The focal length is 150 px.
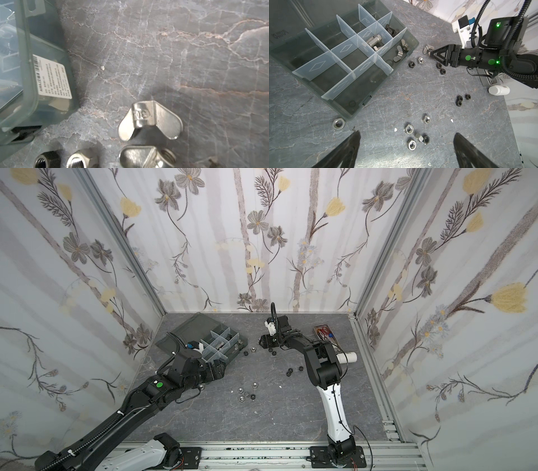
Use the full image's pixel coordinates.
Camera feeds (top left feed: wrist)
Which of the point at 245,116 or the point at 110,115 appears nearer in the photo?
the point at 245,116

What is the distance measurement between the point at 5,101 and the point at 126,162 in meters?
0.183

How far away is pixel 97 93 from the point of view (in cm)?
15.1

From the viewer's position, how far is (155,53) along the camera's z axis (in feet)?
0.421

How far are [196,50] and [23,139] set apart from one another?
17.3cm

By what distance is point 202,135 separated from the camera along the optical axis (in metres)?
0.099

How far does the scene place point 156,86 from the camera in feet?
0.401

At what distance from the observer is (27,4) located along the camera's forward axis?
0.494 ft

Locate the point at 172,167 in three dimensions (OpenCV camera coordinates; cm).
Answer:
(2.4, 4.8, 9.3)

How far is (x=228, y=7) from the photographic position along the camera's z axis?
0.347 ft

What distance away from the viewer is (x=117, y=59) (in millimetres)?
147

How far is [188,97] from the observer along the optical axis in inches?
4.25

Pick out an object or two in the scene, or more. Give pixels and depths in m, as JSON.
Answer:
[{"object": "black nut", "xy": [47, 166], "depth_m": 0.147}]

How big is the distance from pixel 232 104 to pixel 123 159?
8.1cm

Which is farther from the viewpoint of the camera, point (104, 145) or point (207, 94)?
point (104, 145)

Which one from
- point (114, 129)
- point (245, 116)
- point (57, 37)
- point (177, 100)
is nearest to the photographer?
point (245, 116)

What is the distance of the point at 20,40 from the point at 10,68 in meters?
0.049

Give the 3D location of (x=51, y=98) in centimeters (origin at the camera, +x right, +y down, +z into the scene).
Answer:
(-6.3, 1.1, 12.9)
